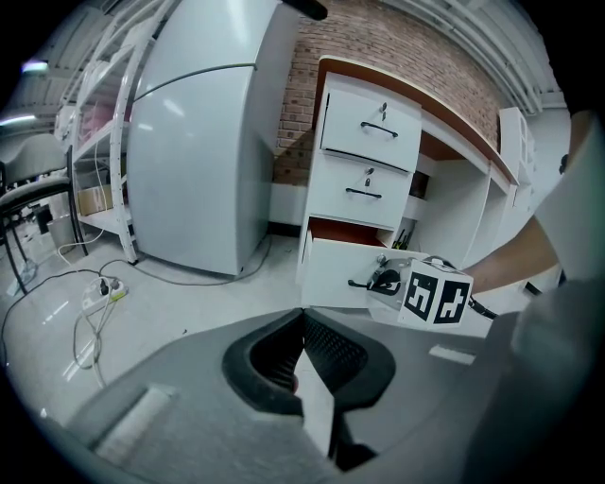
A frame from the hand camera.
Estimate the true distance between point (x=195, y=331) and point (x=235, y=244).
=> About 26.9cm.
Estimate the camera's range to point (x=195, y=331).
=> About 27.9cm.
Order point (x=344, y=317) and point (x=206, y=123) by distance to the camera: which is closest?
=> Point (x=344, y=317).
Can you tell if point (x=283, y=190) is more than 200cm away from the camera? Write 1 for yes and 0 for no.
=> 0
